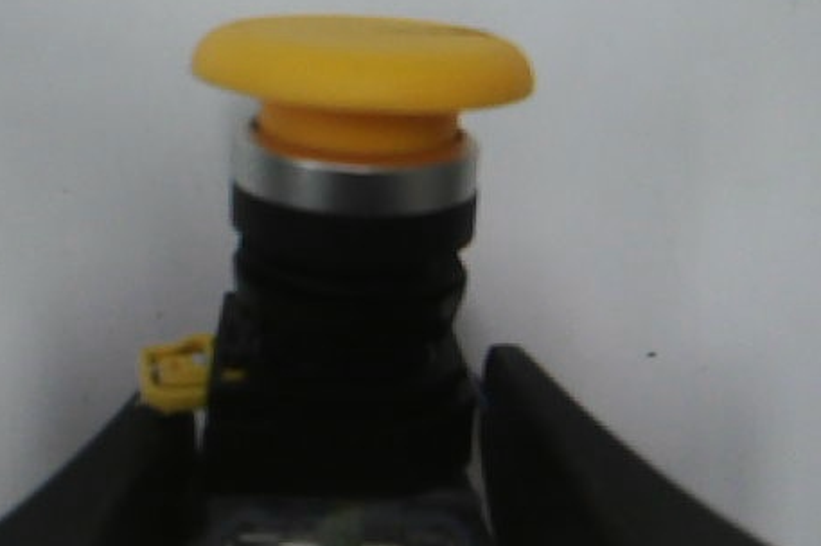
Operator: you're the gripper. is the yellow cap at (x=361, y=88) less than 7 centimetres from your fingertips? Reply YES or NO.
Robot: YES
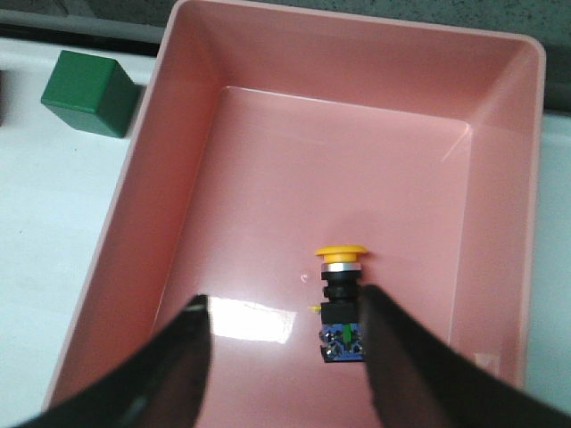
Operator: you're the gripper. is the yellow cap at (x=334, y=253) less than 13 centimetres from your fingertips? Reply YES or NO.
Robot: NO
